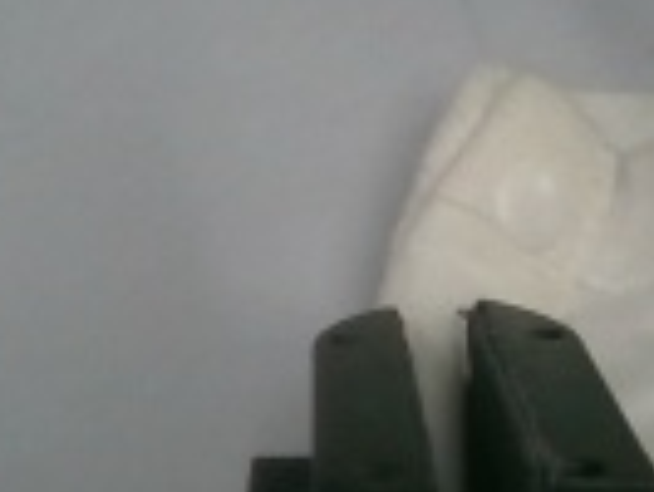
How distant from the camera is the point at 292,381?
126mm

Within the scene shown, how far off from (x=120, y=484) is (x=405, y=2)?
74 mm

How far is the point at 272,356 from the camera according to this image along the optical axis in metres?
0.127

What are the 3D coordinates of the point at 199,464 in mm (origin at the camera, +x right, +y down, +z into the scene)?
(-15, 25, 122)

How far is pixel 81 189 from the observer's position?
14.1 centimetres

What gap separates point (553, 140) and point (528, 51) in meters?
0.034

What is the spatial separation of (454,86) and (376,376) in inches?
2.41

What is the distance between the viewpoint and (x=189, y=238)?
0.446 ft

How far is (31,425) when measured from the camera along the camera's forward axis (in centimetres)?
12.7

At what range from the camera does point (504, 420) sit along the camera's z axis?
0.084 meters

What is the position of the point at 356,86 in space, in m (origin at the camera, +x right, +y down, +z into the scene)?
(0.004, -0.021, 0.143)

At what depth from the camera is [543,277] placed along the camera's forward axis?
0.353ft

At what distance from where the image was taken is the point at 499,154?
0.365 ft

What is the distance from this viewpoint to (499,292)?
0.348 feet

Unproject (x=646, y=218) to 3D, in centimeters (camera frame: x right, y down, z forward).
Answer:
(3.3, -0.3, 11.1)

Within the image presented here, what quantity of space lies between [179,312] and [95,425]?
1.7 cm
